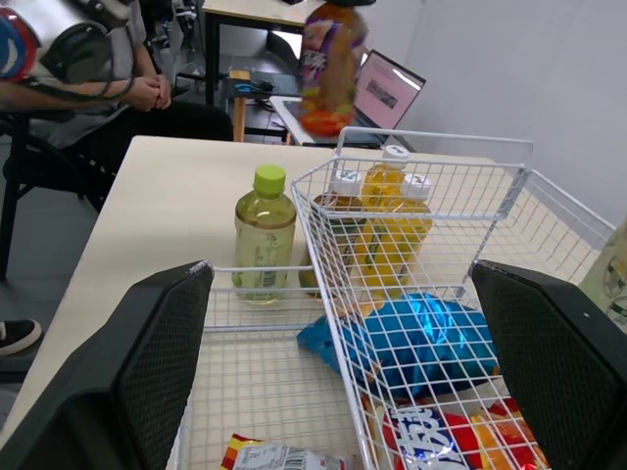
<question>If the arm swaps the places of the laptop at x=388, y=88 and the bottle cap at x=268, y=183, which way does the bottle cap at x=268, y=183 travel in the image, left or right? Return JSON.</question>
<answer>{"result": "right"}</answer>
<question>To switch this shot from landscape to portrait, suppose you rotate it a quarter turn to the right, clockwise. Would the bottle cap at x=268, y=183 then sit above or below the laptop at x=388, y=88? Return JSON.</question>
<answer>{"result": "above"}</answer>
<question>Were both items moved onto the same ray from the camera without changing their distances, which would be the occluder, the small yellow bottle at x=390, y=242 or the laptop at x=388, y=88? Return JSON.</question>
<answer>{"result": "the small yellow bottle"}</answer>
